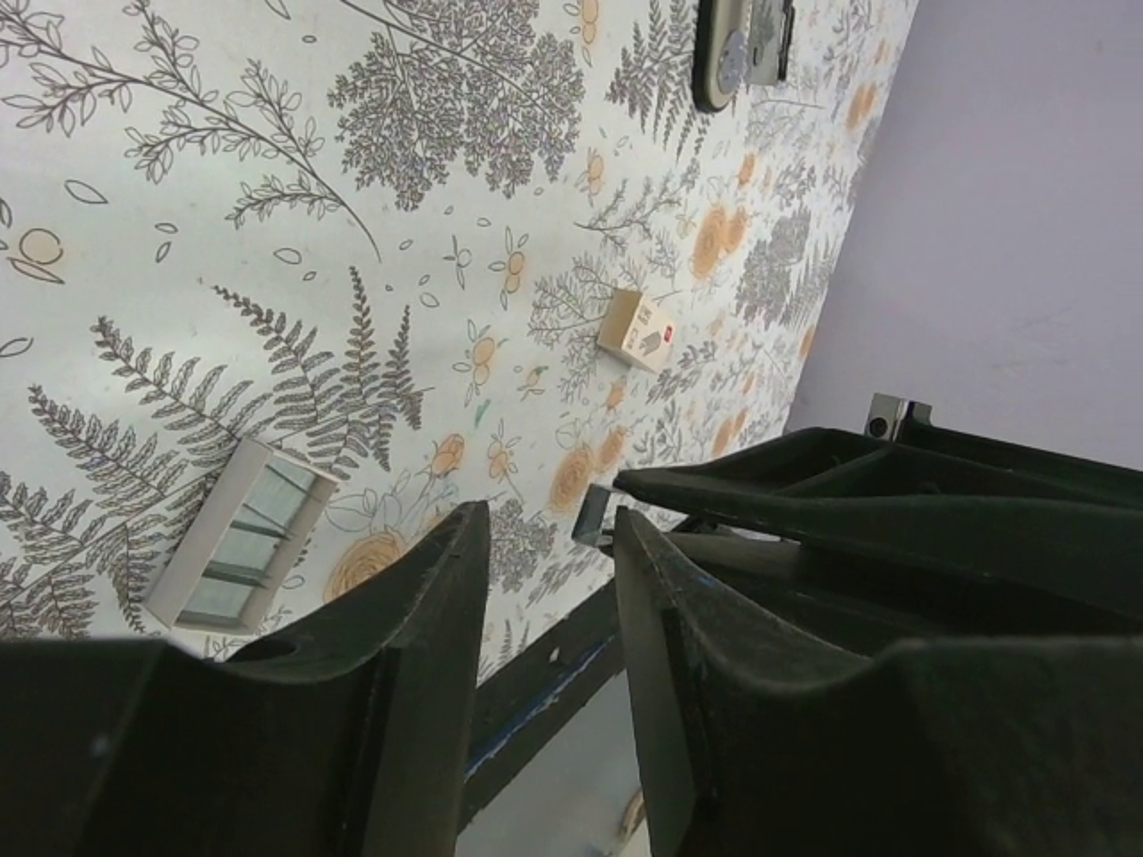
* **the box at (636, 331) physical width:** 33 millimetres
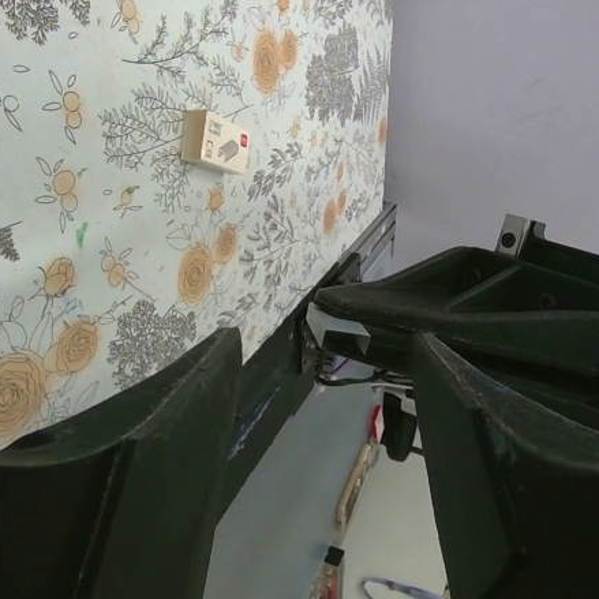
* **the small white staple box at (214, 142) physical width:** 31 millimetres
